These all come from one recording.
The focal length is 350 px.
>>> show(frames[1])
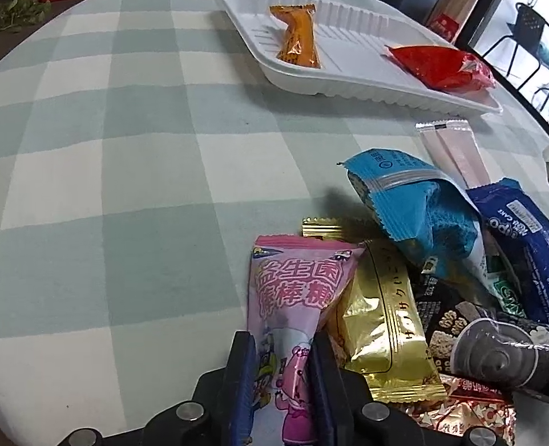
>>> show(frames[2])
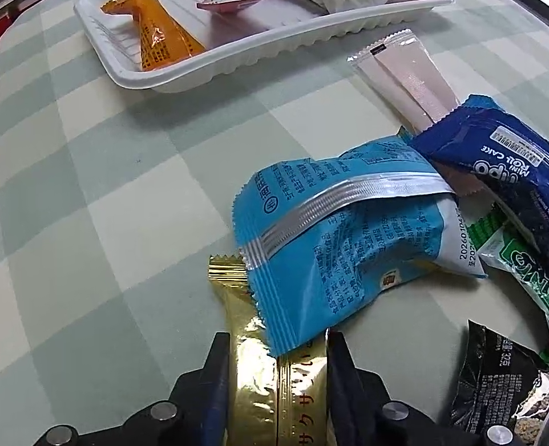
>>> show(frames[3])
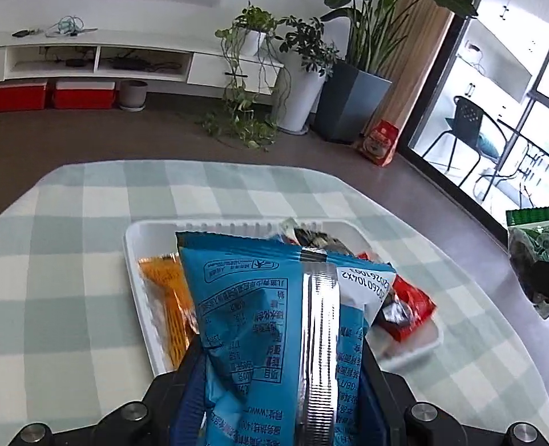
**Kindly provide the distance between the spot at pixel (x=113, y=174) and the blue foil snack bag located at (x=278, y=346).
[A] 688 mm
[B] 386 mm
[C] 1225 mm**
[B] 386 mm

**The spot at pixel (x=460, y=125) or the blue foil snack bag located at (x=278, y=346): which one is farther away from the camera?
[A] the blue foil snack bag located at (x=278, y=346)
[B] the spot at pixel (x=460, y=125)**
[B] the spot at pixel (x=460, y=125)

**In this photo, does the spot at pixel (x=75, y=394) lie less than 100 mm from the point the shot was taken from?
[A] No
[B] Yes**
[A] No

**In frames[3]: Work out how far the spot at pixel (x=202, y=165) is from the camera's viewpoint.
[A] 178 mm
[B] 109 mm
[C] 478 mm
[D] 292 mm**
[C] 478 mm

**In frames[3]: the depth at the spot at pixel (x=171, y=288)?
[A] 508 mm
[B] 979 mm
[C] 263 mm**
[C] 263 mm

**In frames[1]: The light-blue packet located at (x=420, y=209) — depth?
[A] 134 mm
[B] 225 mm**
[A] 134 mm

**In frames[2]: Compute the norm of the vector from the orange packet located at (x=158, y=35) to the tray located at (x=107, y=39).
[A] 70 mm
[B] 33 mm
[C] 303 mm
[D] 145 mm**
[B] 33 mm

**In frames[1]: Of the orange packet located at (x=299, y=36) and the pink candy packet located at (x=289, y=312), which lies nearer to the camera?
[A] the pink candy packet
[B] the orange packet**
[A] the pink candy packet

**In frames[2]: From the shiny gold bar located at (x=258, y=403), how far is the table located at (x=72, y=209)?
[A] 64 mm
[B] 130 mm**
[B] 130 mm

